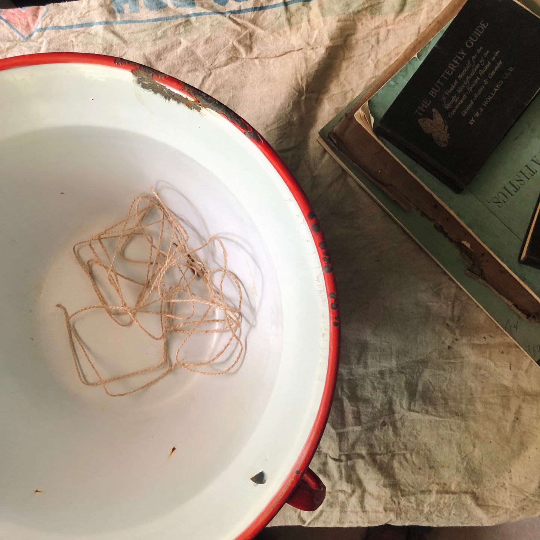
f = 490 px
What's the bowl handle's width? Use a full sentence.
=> The bowl handle has a width of 2.7 cm.
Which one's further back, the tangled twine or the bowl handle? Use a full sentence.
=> From the camera's viewpoint, the farther of the tangled twine and the bowl handle is the tangled twine.
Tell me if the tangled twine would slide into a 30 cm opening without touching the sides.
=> Yes
